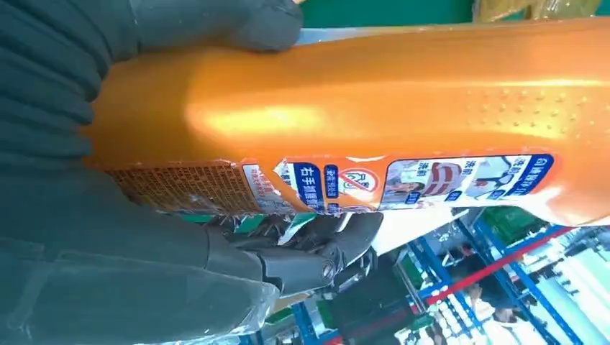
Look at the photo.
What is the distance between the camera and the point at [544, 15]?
Around 46.1 cm.
